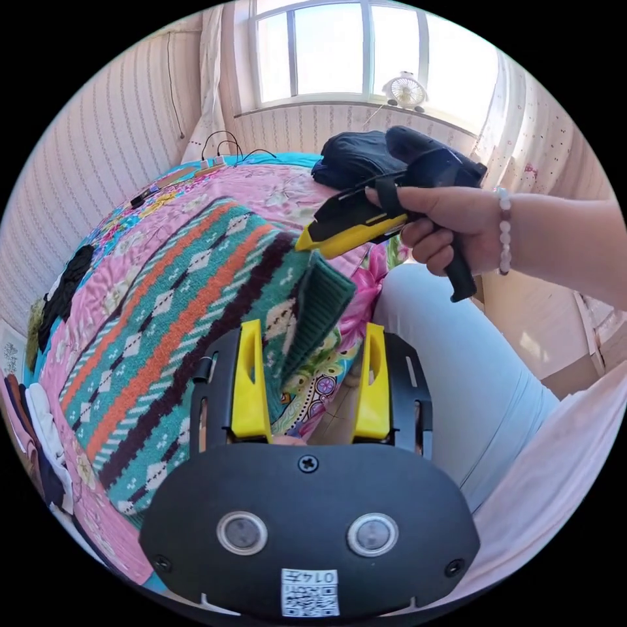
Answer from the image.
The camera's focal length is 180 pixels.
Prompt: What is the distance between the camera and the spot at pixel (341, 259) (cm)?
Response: Approx. 36 centimeters

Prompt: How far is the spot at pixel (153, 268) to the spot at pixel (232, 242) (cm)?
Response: Approx. 15 centimeters

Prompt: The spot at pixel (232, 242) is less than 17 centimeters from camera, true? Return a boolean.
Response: False

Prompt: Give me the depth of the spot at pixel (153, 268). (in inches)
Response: Approx. 9 inches

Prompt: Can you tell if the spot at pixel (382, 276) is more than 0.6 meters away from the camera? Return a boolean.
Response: False

